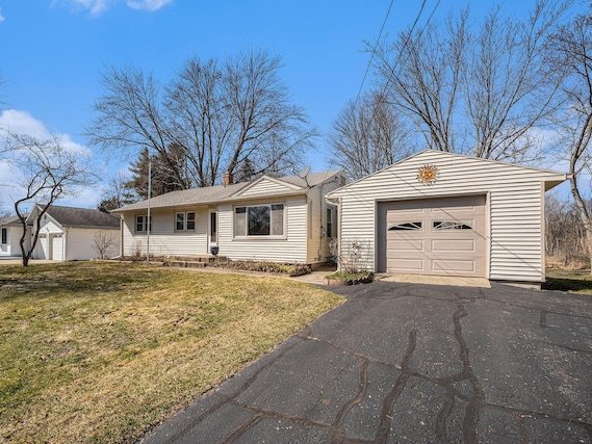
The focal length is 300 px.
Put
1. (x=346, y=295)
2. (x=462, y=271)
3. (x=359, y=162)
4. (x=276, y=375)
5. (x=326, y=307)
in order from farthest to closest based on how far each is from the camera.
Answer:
(x=359, y=162) → (x=462, y=271) → (x=346, y=295) → (x=326, y=307) → (x=276, y=375)

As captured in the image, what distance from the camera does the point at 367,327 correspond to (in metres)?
4.58

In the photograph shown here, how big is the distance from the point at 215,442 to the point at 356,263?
316 inches

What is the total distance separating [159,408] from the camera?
251cm

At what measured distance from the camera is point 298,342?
13.2 ft

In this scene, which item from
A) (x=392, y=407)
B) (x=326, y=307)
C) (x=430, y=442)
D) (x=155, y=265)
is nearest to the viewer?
(x=430, y=442)

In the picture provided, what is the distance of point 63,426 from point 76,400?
16.4 inches

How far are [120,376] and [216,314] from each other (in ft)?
7.53

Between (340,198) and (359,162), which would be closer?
(340,198)

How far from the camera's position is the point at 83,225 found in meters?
21.5

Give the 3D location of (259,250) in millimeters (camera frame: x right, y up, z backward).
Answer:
(-1555, -1172, -12576)

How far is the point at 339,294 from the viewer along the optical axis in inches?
271

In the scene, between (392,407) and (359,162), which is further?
(359,162)

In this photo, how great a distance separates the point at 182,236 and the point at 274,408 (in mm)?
13901

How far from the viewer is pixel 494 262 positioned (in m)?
8.23

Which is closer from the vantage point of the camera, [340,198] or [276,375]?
[276,375]

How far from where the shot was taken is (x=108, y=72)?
2414cm

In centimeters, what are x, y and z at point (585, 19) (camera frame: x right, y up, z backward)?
(1192, 840, -1317)

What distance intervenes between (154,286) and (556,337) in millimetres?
8093

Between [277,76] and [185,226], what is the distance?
17268 millimetres

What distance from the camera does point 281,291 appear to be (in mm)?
7061

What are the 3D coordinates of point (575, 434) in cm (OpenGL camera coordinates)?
(201, -153, -229)

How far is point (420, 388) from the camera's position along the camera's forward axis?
2.88 m
